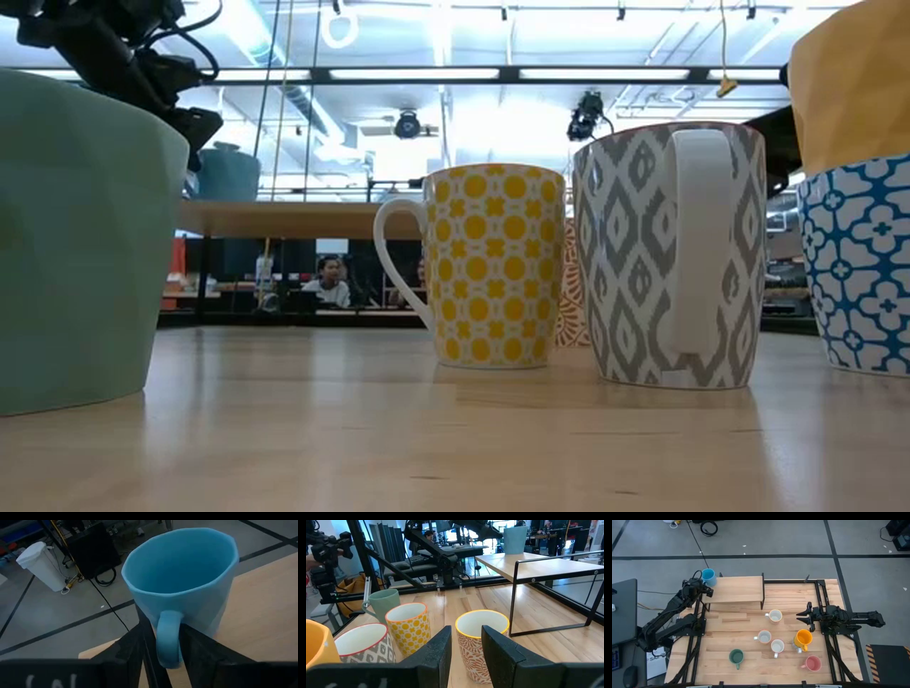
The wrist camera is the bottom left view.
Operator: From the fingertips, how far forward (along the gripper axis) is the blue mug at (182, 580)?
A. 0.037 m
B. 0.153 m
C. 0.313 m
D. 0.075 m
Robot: D. 0.075 m
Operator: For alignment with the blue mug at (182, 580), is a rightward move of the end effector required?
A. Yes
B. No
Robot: A. Yes
